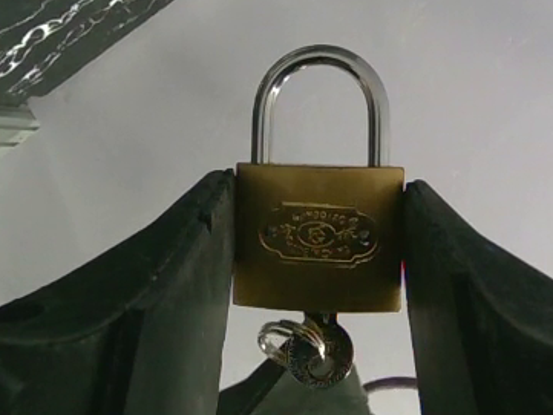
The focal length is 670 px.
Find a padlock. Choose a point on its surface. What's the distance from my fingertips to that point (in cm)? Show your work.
Where the fingertips would meet: at (316, 191), depth ~ 14.9 cm
Padlock: at (317, 213), depth ~ 14.3 cm
Forward = object depth - fingertip depth = 14.3 - 14.9 = -0.6 cm
Right of the fingertips ~ 0.0 cm
Down from the fingertips ~ 0.4 cm
Straight-line distance = sqrt(forward**2 + right**2 + down**2) = sqrt((-0.6)**2 + 0.0**2 + 0.4**2) = 0.7 cm
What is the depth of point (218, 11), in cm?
68.0
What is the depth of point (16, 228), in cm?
69.3
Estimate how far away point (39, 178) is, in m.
0.69
